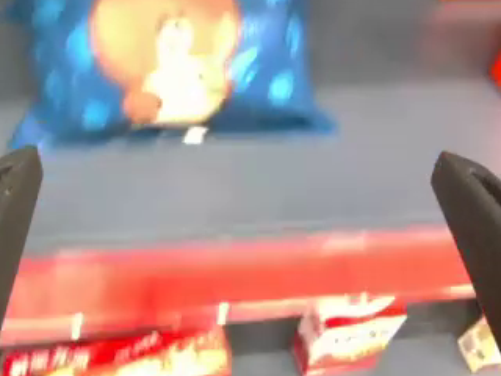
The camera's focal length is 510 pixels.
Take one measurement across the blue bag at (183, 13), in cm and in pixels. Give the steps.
True size: about 18.6 cm
Edges: (28, 22), (306, 6)
Apparent size = sqrt((306 - 28)^2 + (22 - 6)^2) = 278 px
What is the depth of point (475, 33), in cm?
42.6
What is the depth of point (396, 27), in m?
0.431
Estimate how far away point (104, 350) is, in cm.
51.2
